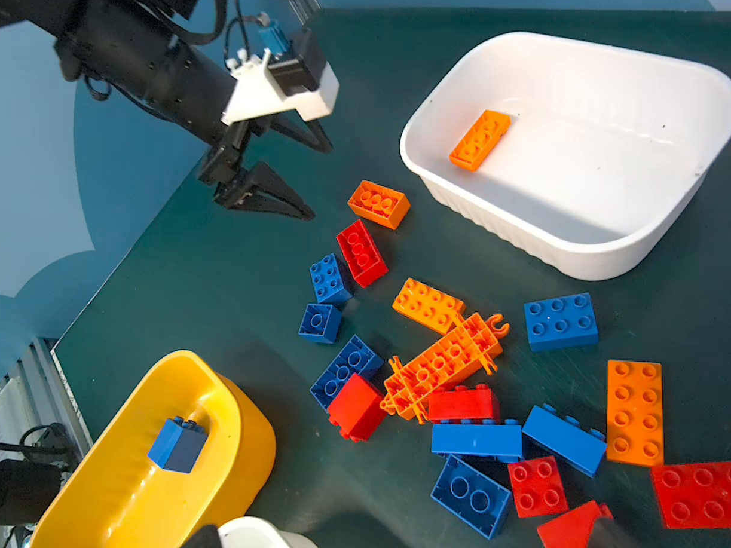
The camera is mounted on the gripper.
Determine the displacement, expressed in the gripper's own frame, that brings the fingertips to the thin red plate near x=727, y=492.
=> 0.187 m to the right, 0.098 m down and 0.094 m forward.
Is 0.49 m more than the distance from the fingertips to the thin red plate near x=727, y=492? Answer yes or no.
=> Yes.
